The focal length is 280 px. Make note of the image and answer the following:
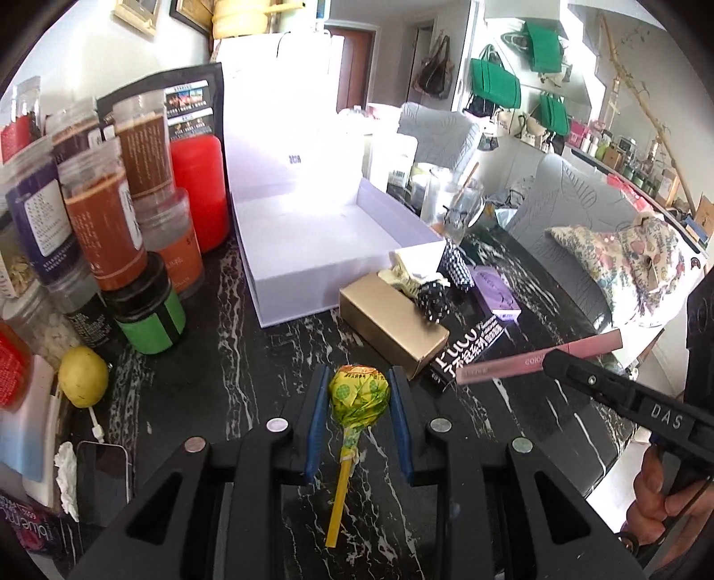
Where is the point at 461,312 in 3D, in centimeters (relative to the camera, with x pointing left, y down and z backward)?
(-12.6, 1.2, -30.9)

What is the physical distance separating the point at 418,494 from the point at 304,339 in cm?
17.2

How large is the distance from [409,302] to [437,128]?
2.634 feet

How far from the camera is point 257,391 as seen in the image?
212mm

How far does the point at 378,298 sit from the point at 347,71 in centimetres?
409.6

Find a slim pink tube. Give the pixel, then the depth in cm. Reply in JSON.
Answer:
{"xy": [536, 359], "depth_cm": 15.0}

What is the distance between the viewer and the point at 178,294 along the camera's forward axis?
0.262 m

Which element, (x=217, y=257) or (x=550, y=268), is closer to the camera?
(x=217, y=257)

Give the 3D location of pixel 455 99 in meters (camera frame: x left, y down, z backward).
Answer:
(-0.740, -1.501, -1.517)

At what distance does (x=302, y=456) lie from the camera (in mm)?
70

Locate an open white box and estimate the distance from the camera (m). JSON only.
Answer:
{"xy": [321, 250], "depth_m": 0.359}

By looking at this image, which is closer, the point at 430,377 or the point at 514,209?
the point at 430,377

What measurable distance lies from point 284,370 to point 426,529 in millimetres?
179

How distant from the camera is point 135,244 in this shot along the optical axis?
0.559ft

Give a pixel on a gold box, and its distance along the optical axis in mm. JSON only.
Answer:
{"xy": [393, 326], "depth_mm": 233}

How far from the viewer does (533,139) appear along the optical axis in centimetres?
178.4

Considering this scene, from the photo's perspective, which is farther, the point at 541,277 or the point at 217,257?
the point at 541,277

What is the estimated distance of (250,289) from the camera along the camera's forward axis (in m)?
0.285

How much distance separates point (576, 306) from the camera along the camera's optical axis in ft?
1.164

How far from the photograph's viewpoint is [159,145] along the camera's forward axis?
178 mm

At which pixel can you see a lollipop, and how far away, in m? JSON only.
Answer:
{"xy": [357, 393], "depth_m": 0.103}
